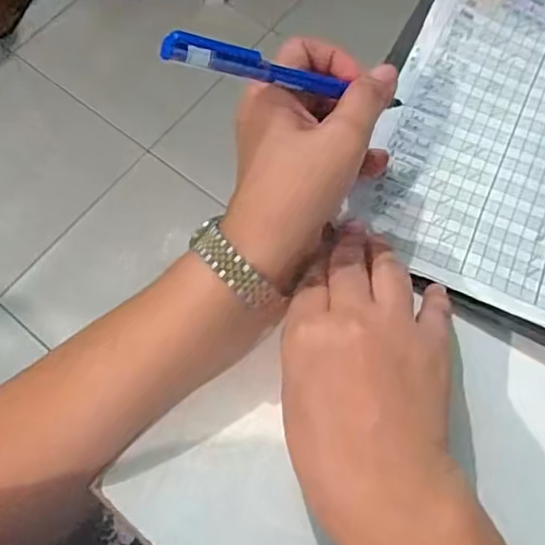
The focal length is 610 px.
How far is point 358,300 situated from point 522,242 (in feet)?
0.41

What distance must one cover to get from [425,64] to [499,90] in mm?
48

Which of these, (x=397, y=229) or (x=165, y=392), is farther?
(x=397, y=229)

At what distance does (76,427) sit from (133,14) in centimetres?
123.9

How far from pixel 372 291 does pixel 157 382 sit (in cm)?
11.4

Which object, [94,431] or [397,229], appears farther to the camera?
[397,229]

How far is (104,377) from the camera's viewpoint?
295 millimetres

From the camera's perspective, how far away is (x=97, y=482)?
0.30m

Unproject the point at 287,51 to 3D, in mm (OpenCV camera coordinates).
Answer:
(8, -119, 321)

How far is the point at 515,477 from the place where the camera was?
325 mm

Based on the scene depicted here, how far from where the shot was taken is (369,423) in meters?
0.27

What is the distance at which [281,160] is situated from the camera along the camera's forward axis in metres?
0.30

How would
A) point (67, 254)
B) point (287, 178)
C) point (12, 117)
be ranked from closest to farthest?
1. point (287, 178)
2. point (67, 254)
3. point (12, 117)

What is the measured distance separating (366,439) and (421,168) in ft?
0.59

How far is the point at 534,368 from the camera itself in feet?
1.11

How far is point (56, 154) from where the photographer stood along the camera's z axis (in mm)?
1374

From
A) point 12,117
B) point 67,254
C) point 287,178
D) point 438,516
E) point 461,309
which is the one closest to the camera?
point 438,516

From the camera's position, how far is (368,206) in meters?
0.36

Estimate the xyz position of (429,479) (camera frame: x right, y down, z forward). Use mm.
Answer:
(62, 82, 262)

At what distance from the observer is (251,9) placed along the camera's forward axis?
1.33 metres

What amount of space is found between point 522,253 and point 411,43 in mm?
156

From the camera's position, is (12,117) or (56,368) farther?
(12,117)

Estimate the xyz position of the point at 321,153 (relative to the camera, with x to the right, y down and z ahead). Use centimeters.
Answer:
(2.3, -5.8, 29.5)
